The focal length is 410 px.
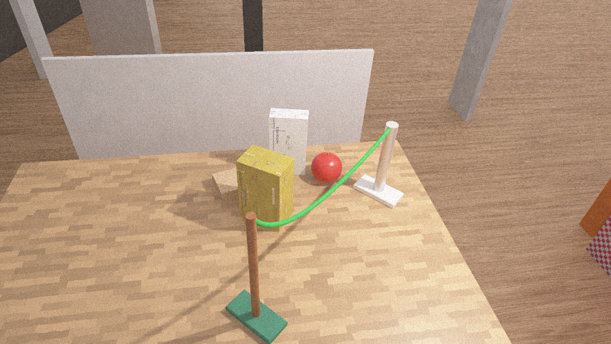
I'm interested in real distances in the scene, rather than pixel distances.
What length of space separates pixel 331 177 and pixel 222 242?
0.319 meters

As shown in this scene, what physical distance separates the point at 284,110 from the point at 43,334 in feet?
2.193

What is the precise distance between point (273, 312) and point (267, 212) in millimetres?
231

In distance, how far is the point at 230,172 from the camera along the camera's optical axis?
1.059 metres

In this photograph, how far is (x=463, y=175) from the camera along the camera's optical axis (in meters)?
2.282

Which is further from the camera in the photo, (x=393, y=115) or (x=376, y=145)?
(x=393, y=115)

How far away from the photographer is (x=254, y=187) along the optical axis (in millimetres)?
902

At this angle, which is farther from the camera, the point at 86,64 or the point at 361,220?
the point at 86,64

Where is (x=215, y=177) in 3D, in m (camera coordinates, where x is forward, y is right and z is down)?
(1.042, -0.228, 0.013)

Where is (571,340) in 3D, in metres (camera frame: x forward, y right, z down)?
(1.556, 1.003, 0.636)

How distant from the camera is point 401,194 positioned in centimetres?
105.2

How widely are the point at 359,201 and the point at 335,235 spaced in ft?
0.450

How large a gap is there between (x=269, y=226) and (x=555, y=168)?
7.421 ft

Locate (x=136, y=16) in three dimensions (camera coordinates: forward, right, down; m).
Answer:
(2.451, -1.005, -0.920)

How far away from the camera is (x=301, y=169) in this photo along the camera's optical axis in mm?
1101

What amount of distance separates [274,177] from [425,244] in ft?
1.261

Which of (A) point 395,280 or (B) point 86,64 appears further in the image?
(B) point 86,64

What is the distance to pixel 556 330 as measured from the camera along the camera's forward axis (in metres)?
1.586

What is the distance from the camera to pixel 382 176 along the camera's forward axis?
1.020 meters

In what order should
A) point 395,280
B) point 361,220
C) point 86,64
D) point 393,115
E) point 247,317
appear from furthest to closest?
point 393,115 > point 86,64 > point 361,220 > point 395,280 > point 247,317

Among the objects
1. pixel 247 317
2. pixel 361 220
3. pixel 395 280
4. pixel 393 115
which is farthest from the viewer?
pixel 393 115

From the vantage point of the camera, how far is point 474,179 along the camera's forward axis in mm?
2260

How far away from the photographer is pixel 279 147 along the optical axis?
1.056m
